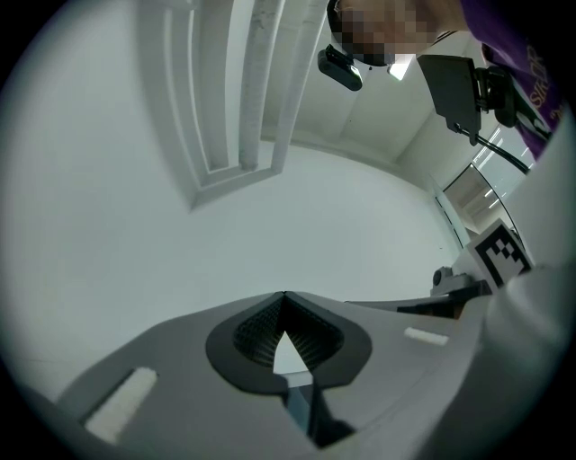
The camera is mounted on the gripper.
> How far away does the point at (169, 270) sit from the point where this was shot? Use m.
Depth: 0.462 meters.
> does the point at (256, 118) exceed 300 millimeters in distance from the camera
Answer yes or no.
Yes.
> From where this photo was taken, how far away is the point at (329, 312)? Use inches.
2.9 inches from the camera.
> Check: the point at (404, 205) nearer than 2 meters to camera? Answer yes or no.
Yes.
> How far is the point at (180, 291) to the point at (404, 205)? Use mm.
1790 millimeters
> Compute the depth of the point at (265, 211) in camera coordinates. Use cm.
Somewhere near 74.9 centimeters.
